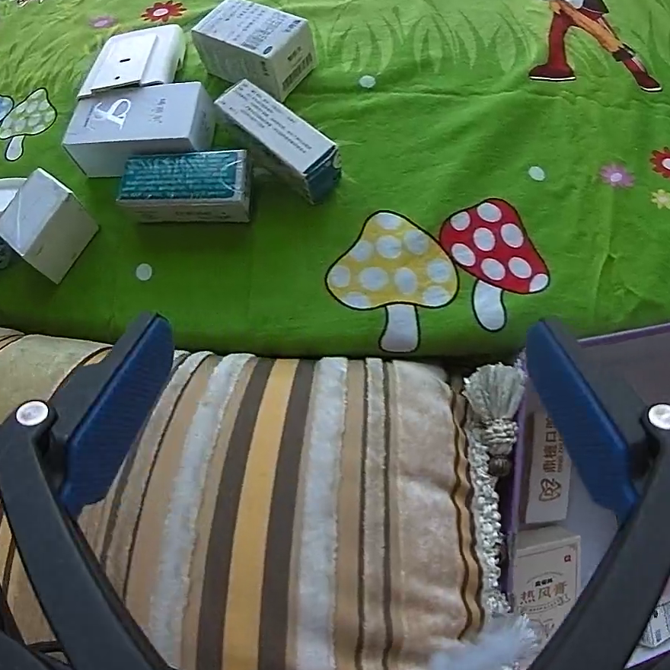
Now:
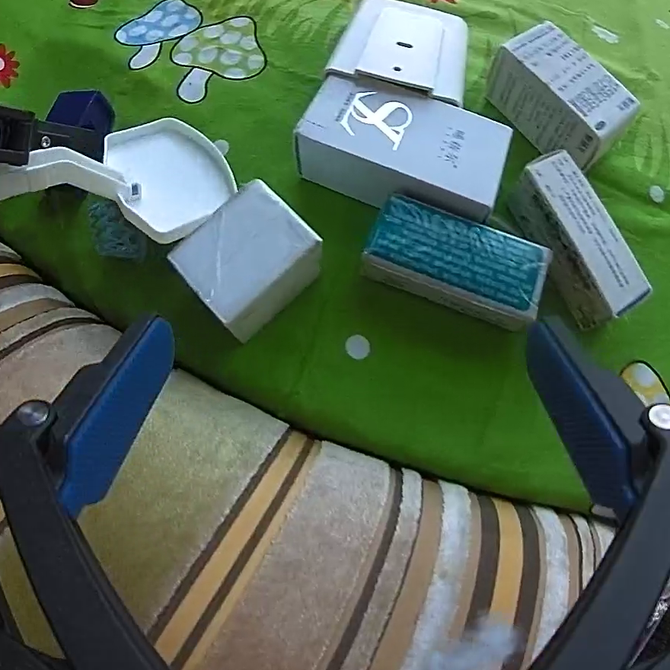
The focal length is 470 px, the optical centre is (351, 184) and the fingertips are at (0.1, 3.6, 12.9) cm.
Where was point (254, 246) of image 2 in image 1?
[35, 207]
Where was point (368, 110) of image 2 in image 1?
[102, 111]
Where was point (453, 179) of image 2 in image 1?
[159, 130]
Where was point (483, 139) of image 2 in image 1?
[179, 97]
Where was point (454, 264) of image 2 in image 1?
[173, 184]
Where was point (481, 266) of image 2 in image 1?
[191, 178]
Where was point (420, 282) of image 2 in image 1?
[157, 205]
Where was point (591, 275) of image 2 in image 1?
[277, 154]
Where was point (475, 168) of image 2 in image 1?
[174, 117]
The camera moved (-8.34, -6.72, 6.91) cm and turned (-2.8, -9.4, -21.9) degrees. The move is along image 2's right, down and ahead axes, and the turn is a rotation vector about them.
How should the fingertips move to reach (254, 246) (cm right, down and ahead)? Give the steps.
Same point in image 1: (35, 207)
Lens distortion: too large to triangulate
Estimated depth ~ 15.9 cm
Right of the camera ~ -3.4 cm
Down from the camera ~ 2.2 cm
Offset = (right, down, depth) - fingertips = (-3.4, 2.2, 15.9) - (0.1, 3.6, 12.9) = (-3.5, -1.4, 3.0) cm
If I closed now, would that point be between the fingertips? no
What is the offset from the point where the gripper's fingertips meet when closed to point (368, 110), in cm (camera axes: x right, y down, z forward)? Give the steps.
Same point in image 1: (102, 111)
Lens distortion: too large to triangulate
Estimated depth ~ 19.2 cm
Right of the camera = (x - centre x) * depth / focal length = (368 - 351) * 19.2 / 470 = 0.7 cm
Down from the camera = (y - centre y) * depth / focal length = (110 - 184) * 19.2 / 470 = -3.0 cm
Offset = (right, down, depth) - fingertips = (0.7, -3.0, 19.2) - (0.1, 3.6, 12.9) = (0.6, -6.6, 6.3) cm
If I closed now, would that point be between the fingertips? no
